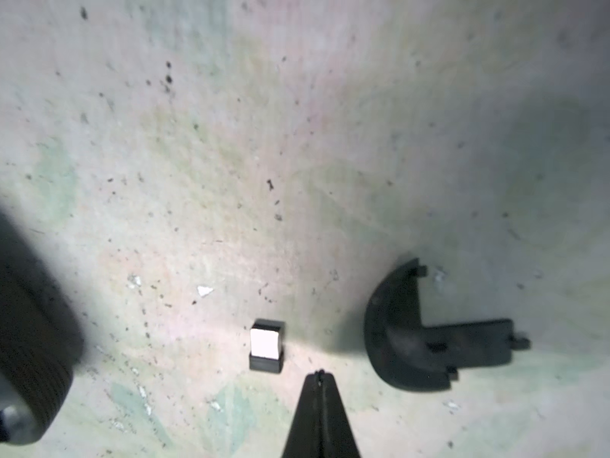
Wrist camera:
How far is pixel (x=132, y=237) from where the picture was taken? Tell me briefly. The z-distance from the camera to pixel (x=132, y=237) is 10.5 cm.
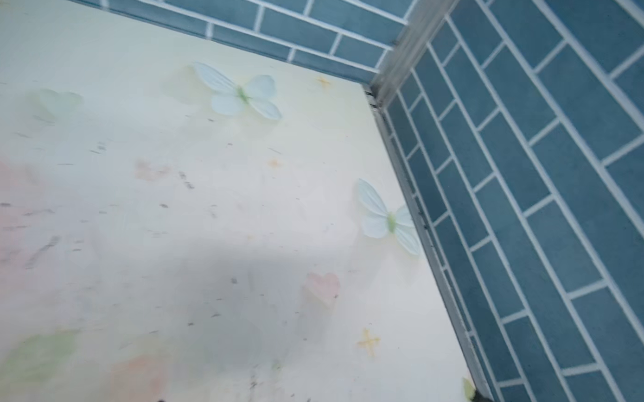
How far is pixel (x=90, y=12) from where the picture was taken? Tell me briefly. The z-distance from the camera to pixel (x=90, y=12) is 39.7 cm.
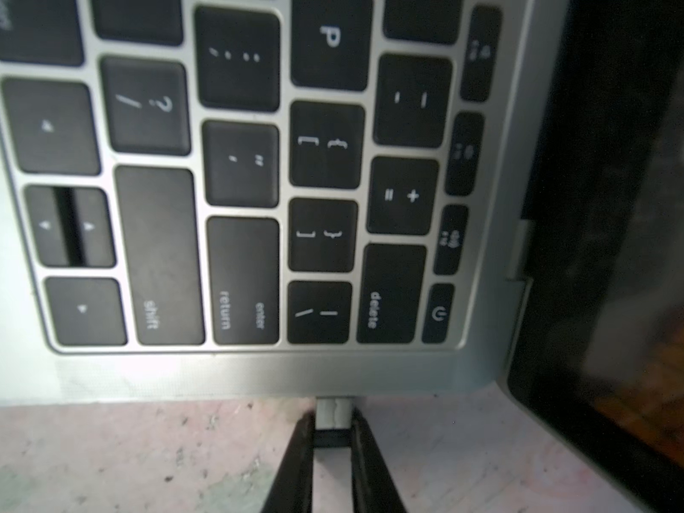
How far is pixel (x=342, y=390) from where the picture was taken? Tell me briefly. The z-distance from the camera to pixel (x=342, y=390) is 8.4 cm.
